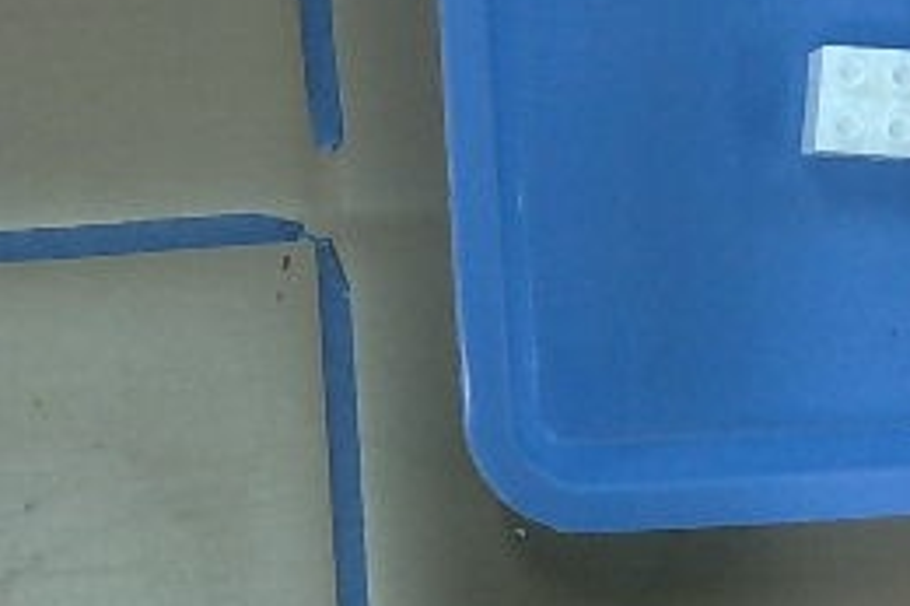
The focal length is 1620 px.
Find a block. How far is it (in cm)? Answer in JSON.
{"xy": [866, 89], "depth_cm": 48.8}
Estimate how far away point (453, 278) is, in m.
0.514
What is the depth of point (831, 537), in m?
0.515
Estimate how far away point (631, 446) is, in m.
0.512
